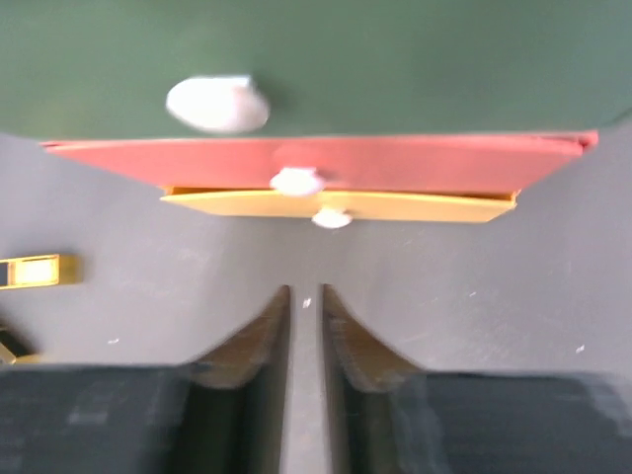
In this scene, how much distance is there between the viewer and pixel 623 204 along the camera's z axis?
0.229 metres

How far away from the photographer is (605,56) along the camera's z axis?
0.226ft

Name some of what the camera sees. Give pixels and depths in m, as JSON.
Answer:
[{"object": "drawer box", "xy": [316, 163], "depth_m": 0.140}, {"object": "gold case", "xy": [35, 269], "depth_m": 0.295}]

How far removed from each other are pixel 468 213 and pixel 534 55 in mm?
148

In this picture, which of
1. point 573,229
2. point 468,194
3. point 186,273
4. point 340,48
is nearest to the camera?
point 340,48

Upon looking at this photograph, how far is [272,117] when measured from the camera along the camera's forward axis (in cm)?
10.2

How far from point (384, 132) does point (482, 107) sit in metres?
0.028

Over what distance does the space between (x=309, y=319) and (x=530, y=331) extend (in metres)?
0.139

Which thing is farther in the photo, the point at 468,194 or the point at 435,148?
the point at 468,194

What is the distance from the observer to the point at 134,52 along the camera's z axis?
77 mm

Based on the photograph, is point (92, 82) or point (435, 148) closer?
point (92, 82)

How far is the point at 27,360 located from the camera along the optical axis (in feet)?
0.993

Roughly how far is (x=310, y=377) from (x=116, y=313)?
0.528ft

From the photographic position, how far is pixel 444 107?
0.308 feet

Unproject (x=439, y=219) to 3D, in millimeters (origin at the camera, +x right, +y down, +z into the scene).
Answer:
(77, -13, 240)

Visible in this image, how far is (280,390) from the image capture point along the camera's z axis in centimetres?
9.3

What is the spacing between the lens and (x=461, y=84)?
3.25 inches

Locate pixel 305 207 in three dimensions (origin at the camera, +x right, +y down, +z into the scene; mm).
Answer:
(-6, -19, 230)
